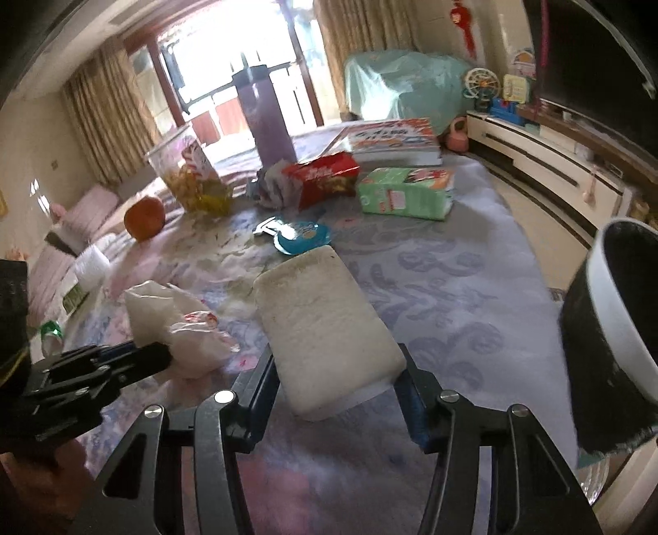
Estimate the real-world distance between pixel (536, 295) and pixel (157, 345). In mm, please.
238 mm or so.
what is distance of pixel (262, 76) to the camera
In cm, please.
Maybe 27.8 cm.
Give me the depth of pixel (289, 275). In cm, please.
Estimated at 12.2 cm.
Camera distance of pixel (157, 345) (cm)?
Looks like 12.5 cm.
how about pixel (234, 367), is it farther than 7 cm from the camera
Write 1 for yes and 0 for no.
1
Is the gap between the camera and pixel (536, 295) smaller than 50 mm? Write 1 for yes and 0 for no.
0
